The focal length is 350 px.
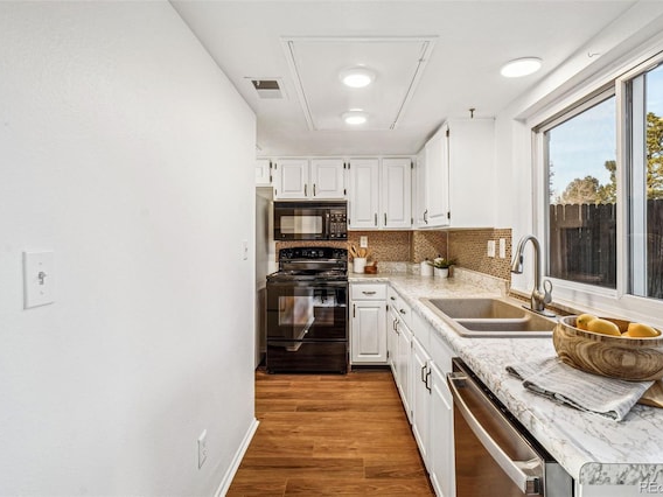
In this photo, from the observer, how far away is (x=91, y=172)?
851 mm

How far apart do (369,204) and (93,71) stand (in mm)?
2837

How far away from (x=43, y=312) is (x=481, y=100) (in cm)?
228

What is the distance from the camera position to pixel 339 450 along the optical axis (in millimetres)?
2066

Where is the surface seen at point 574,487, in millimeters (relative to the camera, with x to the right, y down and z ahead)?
(478, 469, 674)

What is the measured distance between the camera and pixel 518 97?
2040 mm

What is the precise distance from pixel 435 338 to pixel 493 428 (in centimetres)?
68

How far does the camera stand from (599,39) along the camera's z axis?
136 centimetres

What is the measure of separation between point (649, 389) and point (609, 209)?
0.96m

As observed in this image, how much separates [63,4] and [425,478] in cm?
229

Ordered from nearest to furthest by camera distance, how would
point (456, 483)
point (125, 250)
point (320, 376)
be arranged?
1. point (125, 250)
2. point (456, 483)
3. point (320, 376)

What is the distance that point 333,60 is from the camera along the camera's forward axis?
5.27 ft

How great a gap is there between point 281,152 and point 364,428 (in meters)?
2.47

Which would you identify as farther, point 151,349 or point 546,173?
point 546,173

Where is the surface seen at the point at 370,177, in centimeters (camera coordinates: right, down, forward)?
(40, -71, 352)

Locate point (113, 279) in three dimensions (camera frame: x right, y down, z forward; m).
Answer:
(-0.57, 0.08, 0.94)

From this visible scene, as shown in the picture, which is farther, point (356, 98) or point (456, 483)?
point (356, 98)

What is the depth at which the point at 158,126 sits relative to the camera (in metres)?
1.16

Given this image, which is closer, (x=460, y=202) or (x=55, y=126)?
(x=55, y=126)

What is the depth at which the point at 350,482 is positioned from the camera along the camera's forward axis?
5.93 ft

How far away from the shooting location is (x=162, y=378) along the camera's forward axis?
1.19 meters

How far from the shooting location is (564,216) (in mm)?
1853

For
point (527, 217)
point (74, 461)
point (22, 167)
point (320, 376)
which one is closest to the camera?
point (22, 167)
